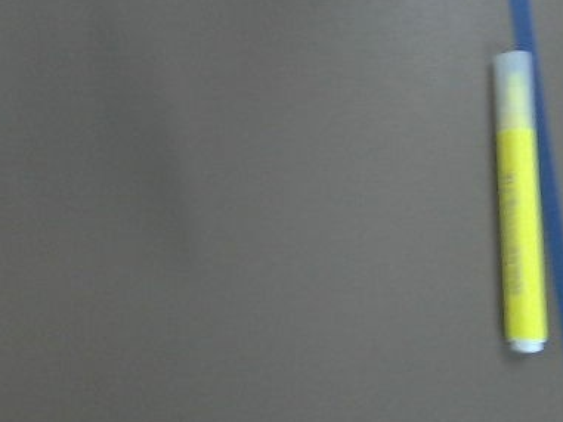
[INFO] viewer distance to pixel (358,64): 12.2 inches
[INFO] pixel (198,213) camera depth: 11.7 inches
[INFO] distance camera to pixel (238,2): 12.0 inches
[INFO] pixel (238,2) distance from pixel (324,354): 6.3 inches
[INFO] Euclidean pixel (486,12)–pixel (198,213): 6.5 inches
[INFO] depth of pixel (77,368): 11.4 inches
